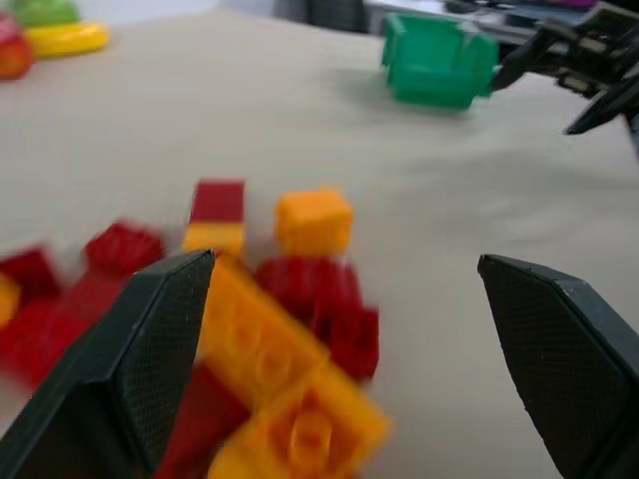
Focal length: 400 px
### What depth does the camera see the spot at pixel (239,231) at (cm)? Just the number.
21.1

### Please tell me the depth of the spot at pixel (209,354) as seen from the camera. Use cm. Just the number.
15.9

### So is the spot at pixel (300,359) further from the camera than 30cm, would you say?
No

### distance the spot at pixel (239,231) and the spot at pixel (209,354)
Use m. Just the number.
0.073

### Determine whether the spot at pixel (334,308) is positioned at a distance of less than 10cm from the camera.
No

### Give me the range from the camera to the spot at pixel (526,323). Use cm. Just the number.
8.1

